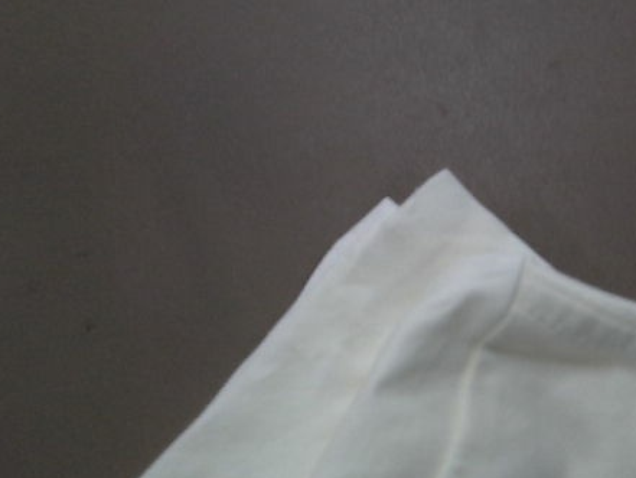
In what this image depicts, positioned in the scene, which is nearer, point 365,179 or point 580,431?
point 580,431

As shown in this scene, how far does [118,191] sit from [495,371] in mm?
121

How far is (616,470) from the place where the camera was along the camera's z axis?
0.166m

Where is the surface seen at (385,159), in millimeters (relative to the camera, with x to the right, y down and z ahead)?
(20, -23, 194)

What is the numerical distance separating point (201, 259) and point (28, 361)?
5.6 centimetres

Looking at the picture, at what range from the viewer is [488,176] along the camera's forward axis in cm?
18.8

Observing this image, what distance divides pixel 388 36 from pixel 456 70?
23 millimetres

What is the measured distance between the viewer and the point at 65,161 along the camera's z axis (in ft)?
0.688

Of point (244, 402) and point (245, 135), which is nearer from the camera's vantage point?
point (244, 402)

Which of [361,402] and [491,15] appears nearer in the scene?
[361,402]

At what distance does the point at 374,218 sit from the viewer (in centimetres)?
18.7

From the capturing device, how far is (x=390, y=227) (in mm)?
182

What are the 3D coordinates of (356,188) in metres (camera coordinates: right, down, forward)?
(0.011, -0.015, 0.193)

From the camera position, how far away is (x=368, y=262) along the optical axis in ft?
0.596

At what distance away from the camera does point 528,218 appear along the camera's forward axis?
0.182 m

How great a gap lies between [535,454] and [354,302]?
0.206 ft

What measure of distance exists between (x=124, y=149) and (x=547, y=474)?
15.3cm

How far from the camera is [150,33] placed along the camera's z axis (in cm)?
21.7

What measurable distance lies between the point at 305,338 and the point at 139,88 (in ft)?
0.310

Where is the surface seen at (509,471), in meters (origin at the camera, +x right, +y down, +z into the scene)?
(0.050, 0.061, 0.168)

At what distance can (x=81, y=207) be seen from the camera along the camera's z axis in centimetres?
20.5
